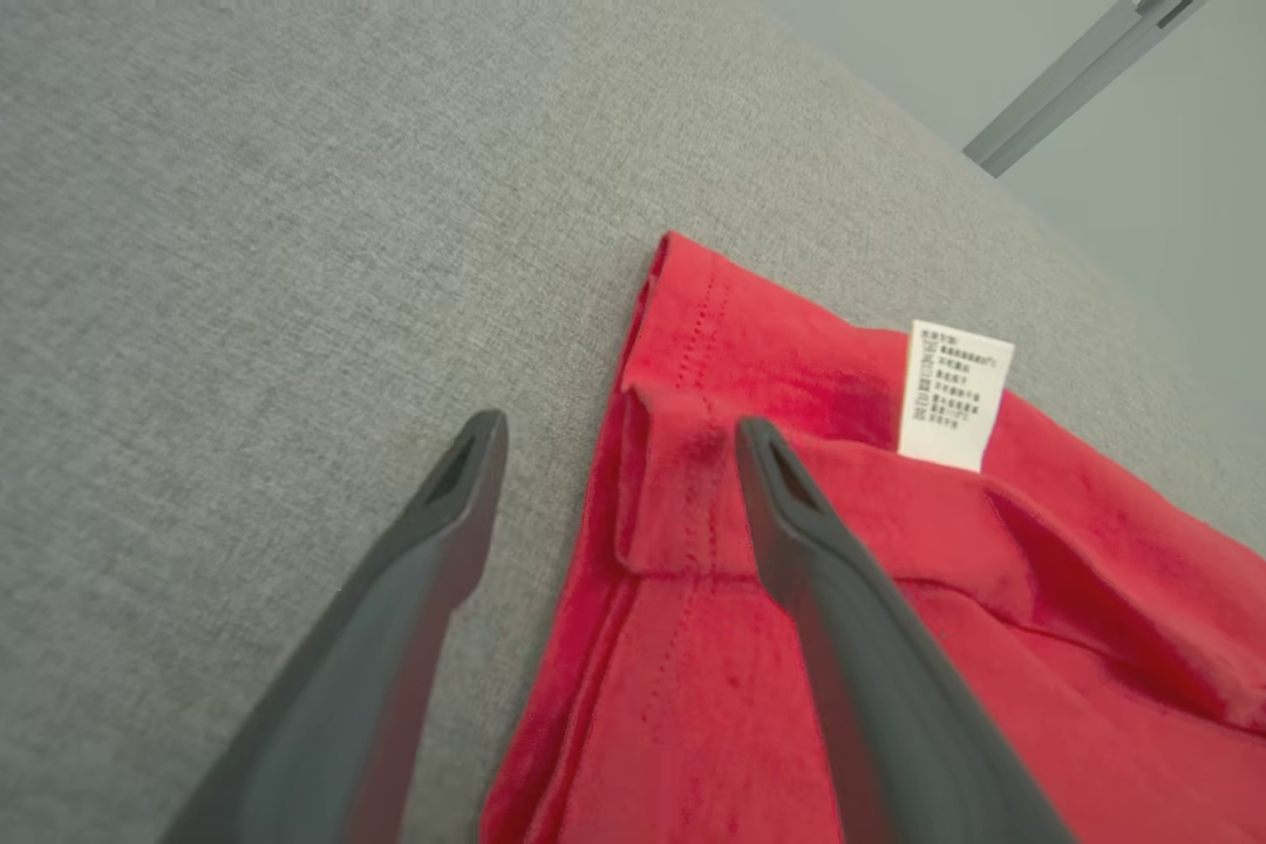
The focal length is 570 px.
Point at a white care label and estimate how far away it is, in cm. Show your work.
Pixel: (954, 395)
Opposite edges: (932, 461), (964, 330)
Span in the image = √((964 - 932)² + (461 - 330)²) = 135 px
Physical span ≈ 3.0 cm
Distance = focal length × physical span / span in the image = 570 × 3.0 / 135 = 12.7 cm
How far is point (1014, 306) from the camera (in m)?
0.238
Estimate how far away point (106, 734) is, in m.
0.080
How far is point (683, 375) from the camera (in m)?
0.132
